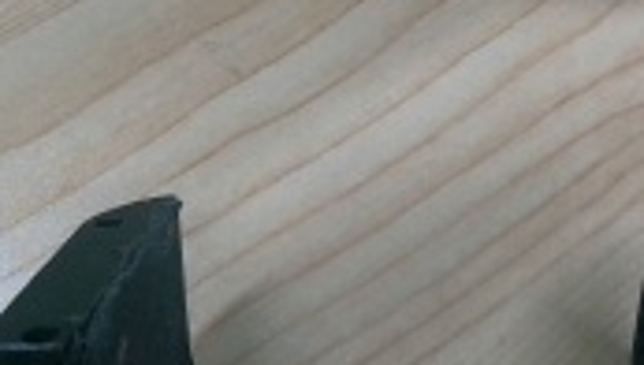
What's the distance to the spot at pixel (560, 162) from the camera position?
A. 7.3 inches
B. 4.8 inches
B
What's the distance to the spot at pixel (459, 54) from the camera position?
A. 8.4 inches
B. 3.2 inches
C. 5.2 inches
C
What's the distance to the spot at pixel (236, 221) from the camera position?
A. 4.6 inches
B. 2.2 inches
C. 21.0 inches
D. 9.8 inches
A
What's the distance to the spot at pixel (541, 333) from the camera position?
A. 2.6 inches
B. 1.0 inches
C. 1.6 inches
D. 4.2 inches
D
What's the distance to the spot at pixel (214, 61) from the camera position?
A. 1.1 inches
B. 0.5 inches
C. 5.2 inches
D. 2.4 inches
C
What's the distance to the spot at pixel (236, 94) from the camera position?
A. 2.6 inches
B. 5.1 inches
B
